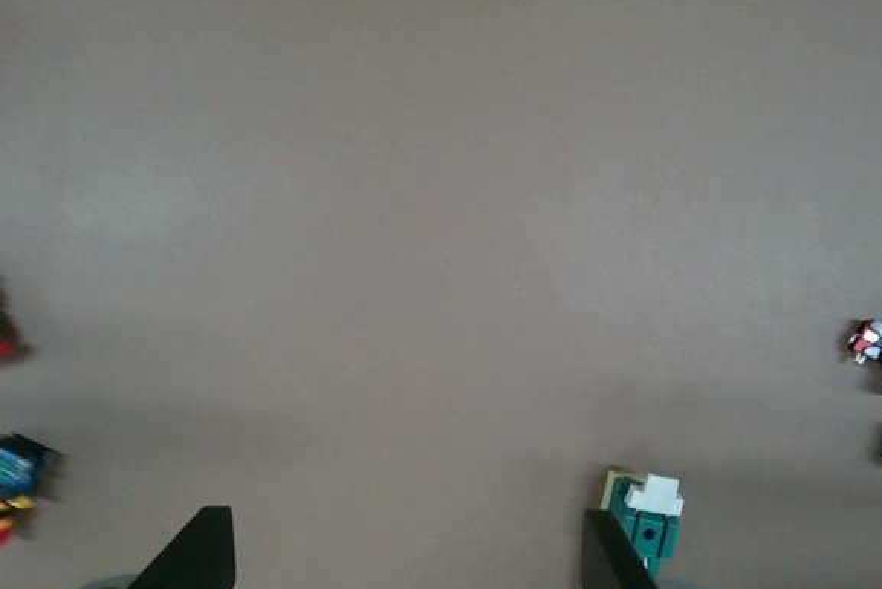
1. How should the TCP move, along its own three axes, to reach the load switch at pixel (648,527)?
Right by 158 mm, then down by 112 mm, then forward by 255 mm
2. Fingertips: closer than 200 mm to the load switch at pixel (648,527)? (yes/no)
No
